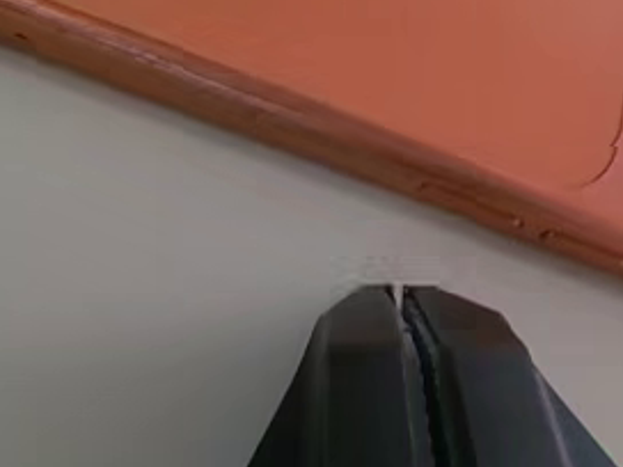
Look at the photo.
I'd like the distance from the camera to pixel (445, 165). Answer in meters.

0.101m.

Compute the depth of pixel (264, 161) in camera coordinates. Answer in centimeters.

10.8cm.

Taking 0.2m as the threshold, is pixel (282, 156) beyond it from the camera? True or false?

False.

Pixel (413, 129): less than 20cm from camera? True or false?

True.

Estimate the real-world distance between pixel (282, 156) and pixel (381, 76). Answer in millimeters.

15mm.

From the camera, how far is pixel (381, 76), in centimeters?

10.3cm.

